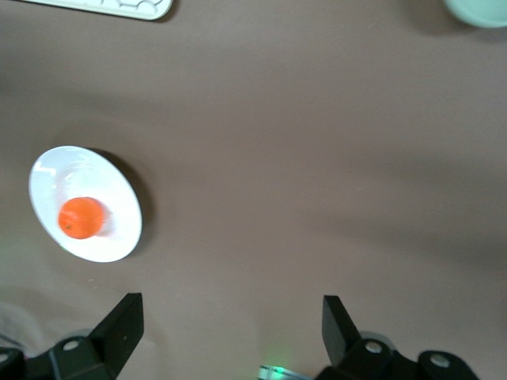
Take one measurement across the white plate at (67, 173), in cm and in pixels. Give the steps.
Physical size ≈ 22.3 cm
Edge pixels: (39, 157), (132, 250)
Size in the image = √((132 - 39)² + (250 - 157)²) = 132 px
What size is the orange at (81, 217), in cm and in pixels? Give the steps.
Physical size ≈ 7.3 cm
Edge pixels: (81, 197), (81, 238)
Size in the image = 238 - 197 = 41 px
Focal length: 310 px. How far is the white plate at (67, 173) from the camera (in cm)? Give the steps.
Depth = focal length · physical size / size in the image = 310 · 22.3 / 132 = 52.4 cm
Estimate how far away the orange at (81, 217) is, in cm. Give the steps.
Depth = focal length · physical size / size in the image = 310 · 7.3 / 41 = 55.2 cm
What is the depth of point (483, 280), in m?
0.454
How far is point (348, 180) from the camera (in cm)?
44.7
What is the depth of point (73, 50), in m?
0.474
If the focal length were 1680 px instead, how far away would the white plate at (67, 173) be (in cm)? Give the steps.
Depth = focal length · physical size / size in the image = 1680 · 22.3 / 132 = 283.8 cm
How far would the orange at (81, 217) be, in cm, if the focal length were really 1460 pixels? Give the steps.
Depth = focal length · physical size / size in the image = 1460 · 7.3 / 41 = 260.0 cm
